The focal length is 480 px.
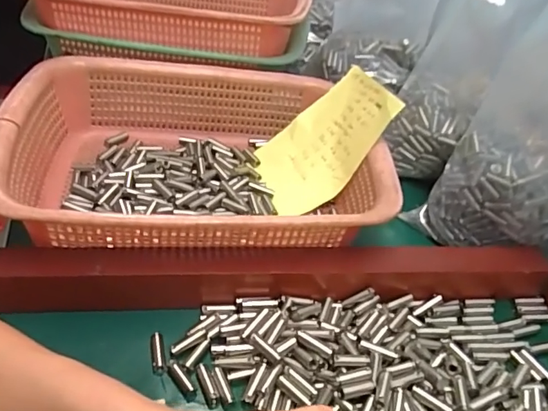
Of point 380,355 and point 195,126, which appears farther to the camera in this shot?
point 195,126

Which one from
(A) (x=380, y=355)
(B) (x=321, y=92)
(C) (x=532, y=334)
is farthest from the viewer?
(B) (x=321, y=92)

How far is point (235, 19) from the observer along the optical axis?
1.506ft

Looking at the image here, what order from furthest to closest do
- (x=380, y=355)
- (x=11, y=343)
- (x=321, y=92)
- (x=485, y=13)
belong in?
1. (x=321, y=92)
2. (x=485, y=13)
3. (x=380, y=355)
4. (x=11, y=343)

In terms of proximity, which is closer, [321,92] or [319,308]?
[319,308]

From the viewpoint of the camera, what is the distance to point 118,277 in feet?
1.04

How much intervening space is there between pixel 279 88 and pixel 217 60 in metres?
0.07

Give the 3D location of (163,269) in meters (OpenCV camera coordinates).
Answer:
(-0.075, 0.043, 0.326)

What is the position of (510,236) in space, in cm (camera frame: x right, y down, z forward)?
(18.8, 2.4, 38.9)

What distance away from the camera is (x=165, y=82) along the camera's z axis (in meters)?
0.46

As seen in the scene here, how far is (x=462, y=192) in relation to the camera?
0.40m

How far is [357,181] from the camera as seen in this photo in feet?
1.38

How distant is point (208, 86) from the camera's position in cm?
47.6

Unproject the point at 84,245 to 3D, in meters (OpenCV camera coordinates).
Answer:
(-0.129, 0.027, 0.326)

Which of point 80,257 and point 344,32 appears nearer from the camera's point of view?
point 80,257

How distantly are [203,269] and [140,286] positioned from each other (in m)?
0.04

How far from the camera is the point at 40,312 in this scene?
330 millimetres

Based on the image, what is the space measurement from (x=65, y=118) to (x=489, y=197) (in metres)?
0.38

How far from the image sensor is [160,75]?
1.500ft

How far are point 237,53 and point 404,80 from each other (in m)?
0.18

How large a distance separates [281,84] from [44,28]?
243 millimetres

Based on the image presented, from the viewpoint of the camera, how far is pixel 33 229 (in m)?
0.33

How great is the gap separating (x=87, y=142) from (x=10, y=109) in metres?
0.12
